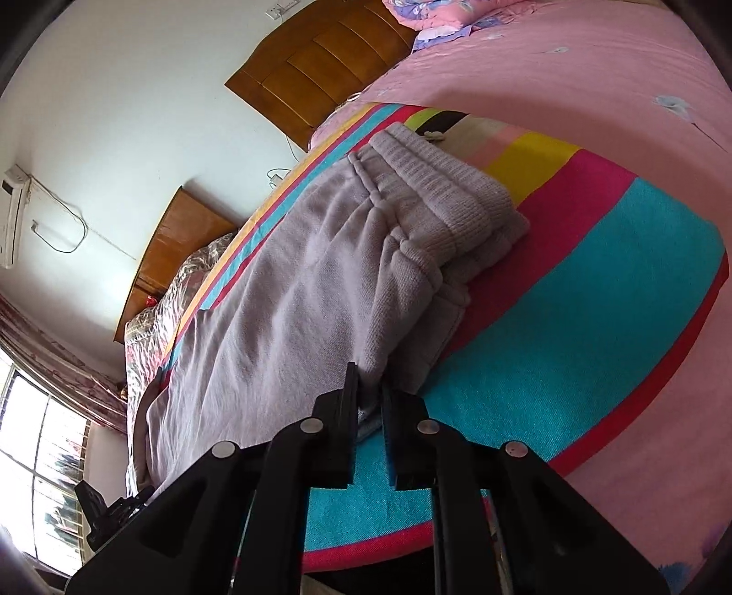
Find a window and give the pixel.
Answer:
(37, 458)

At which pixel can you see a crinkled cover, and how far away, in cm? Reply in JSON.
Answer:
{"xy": [183, 284], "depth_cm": 133.8}

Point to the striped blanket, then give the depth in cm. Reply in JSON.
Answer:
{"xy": [572, 321], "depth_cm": 9.3}

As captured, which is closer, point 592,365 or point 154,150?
point 592,365

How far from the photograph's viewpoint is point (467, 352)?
121mm

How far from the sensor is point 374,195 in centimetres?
16.7

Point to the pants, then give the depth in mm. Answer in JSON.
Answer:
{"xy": [298, 293], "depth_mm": 199}

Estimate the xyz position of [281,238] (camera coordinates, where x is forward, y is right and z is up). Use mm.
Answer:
(259, -85, 64)

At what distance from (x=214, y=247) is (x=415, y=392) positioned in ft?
5.430

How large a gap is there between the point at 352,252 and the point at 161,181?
178.6 centimetres

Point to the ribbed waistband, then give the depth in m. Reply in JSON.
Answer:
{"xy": [439, 183], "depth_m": 0.138}

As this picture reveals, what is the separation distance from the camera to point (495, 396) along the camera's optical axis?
0.338ft

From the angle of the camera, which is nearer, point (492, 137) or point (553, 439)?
point (553, 439)

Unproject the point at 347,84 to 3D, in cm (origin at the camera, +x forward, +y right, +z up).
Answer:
(109.3, -10.7, 110.1)

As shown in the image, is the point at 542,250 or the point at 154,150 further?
the point at 154,150

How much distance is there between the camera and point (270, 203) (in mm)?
467

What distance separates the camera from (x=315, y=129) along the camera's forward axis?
3.995 feet

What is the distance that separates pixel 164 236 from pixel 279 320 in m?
1.767

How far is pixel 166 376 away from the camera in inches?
19.48

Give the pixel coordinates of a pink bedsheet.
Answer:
(572, 69)

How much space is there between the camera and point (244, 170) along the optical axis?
139.1cm

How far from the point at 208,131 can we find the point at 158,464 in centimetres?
160.3

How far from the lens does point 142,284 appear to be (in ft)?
5.059
